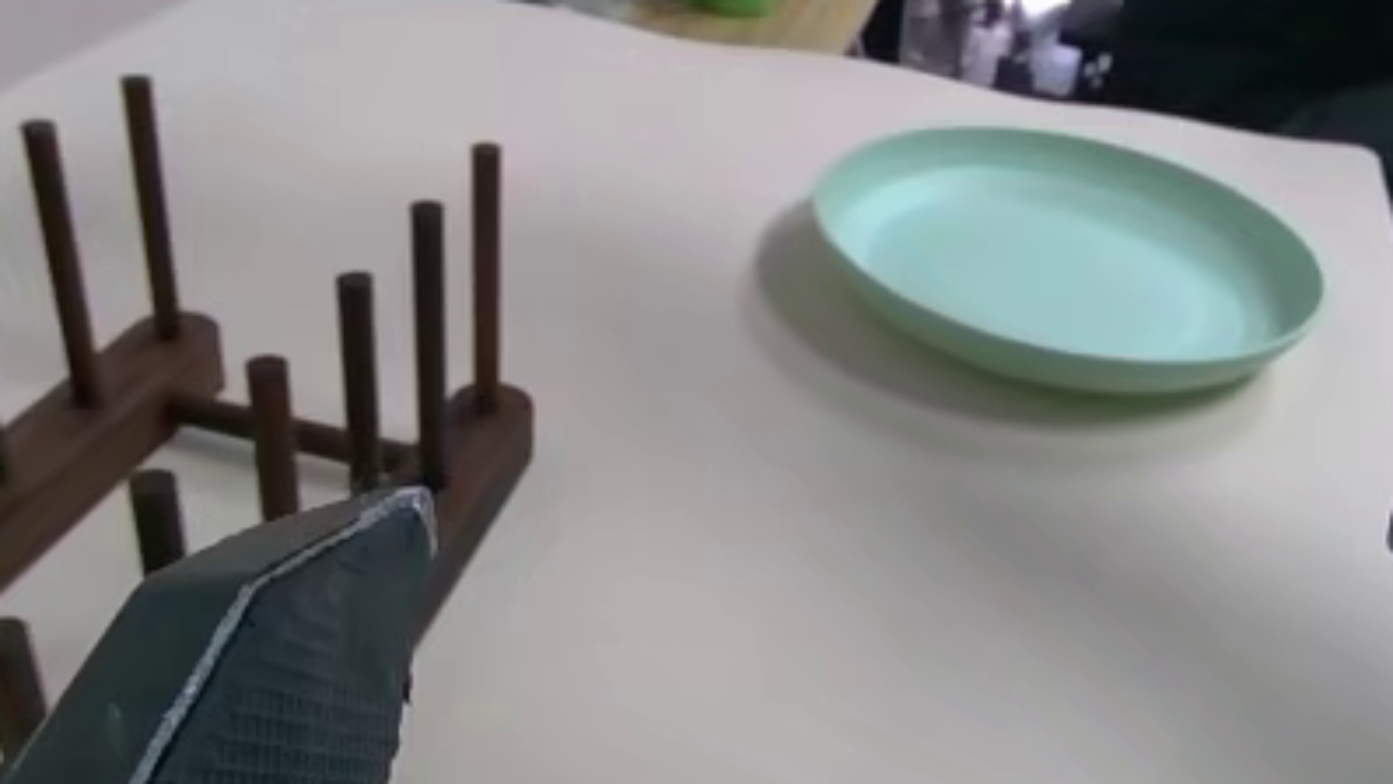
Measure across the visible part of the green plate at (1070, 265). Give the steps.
True size ≈ 18.8 cm
Opposite edges: (814, 201), (1310, 325)
Size in the image = √((1310 - 814)² + (325 - 201)²) = 511 px
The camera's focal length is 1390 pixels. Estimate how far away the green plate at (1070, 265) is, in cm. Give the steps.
Distance = focal length · true size / size in the image = 1390 · 18.8 / 511 = 51.1 cm
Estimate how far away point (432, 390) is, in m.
0.343
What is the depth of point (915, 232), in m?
0.553
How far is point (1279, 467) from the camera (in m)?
0.438
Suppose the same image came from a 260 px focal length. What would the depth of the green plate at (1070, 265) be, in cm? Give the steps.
Distance = focal length · true size / size in the image = 260 · 18.8 / 511 = 9.6 cm
